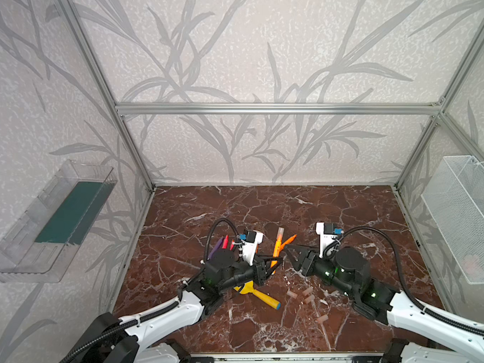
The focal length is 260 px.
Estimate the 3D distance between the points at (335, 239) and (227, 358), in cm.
49.1
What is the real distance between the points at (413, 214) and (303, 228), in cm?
52.4
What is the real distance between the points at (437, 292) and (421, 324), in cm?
52.9
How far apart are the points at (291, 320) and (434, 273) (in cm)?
59.3
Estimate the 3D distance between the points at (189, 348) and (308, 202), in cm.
72.8
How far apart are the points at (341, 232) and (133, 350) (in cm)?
49.6
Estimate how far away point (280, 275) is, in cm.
94.8
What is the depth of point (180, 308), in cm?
55.3
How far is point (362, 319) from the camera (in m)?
0.854
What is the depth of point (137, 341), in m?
0.435
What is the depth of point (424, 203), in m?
0.912
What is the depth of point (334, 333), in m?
0.821
